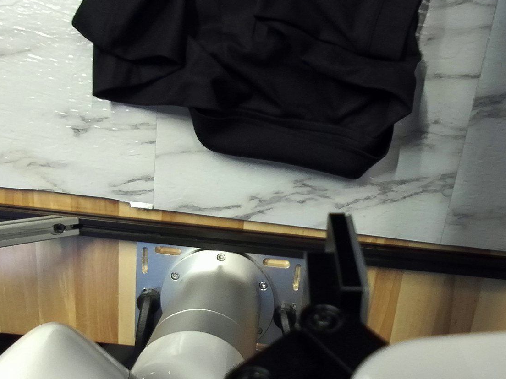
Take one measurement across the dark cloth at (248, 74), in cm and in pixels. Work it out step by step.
Actual size ≈ 29.3 cm
Edges: (93, 74), (414, 74)
Size in pixels = 414 - 93 = 321 px
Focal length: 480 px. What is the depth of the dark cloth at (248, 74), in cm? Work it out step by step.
Depth = focal length × actual size / size in pixels = 480 × 29.3 / 321 = 43.8 cm
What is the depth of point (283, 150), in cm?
45.5
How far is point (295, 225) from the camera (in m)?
0.51
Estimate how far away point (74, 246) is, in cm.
53.0
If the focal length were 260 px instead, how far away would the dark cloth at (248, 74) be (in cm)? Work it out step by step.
Depth = focal length × actual size / size in pixels = 260 × 29.3 / 321 = 23.7 cm
